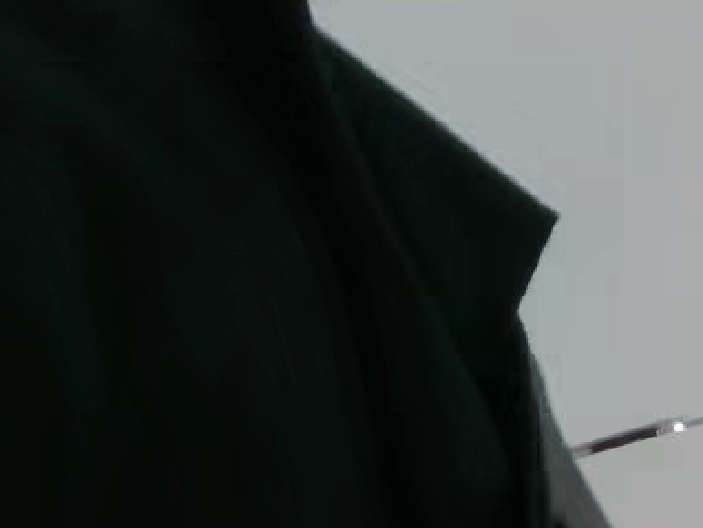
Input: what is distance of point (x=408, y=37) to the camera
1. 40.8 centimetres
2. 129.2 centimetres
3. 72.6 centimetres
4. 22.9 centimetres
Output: 3
